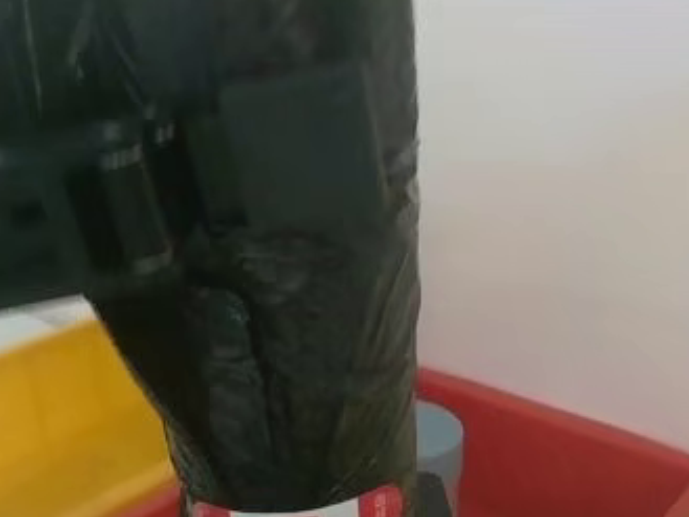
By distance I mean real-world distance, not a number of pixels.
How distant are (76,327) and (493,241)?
0.833 ft

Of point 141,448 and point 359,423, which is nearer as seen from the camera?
point 359,423

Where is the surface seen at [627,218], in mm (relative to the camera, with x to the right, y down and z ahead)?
(119, -16, 366)

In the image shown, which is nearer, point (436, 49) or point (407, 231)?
point (407, 231)

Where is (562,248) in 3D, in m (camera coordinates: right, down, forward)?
(0.098, -0.004, 0.388)

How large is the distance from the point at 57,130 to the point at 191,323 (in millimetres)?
31

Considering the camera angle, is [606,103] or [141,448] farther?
[141,448]

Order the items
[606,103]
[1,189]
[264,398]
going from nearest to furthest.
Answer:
[1,189], [264,398], [606,103]

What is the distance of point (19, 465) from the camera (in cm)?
46.7

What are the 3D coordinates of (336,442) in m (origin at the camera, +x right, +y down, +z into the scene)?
(-0.001, 0.028, 0.124)

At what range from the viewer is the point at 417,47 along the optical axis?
1.327 feet

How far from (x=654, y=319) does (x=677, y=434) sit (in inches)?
2.16

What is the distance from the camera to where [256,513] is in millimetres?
129

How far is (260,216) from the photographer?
10.4 centimetres

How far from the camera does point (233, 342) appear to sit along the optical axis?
113 mm

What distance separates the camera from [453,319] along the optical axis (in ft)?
1.427

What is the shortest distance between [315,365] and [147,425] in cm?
42.3

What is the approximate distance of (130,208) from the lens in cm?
9.9

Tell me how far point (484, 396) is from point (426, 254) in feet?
0.258

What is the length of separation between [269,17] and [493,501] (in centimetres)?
36.6

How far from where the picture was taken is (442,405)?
1.393 ft

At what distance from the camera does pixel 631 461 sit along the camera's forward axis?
36.8cm

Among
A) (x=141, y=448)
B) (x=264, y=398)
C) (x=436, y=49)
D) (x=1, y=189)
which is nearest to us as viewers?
(x=1, y=189)
